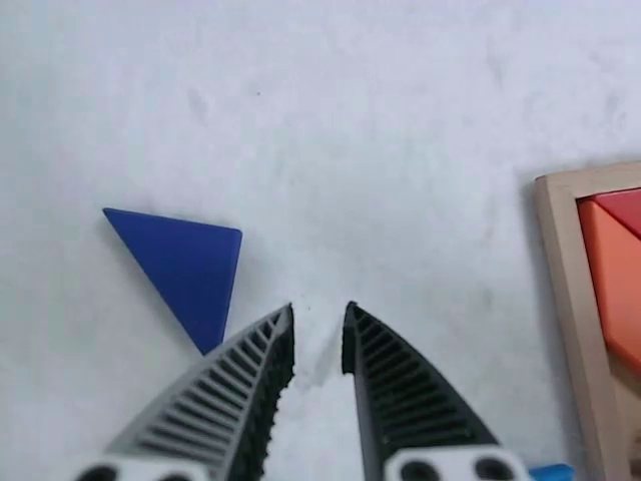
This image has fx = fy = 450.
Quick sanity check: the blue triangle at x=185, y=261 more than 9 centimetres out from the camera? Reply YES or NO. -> YES
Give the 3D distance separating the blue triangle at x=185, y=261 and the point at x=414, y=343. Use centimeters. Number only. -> 8.2
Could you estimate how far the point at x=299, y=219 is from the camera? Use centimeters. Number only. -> 15.7
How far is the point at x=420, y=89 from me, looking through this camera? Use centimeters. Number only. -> 16.2
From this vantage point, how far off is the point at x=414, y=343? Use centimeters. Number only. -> 15.6
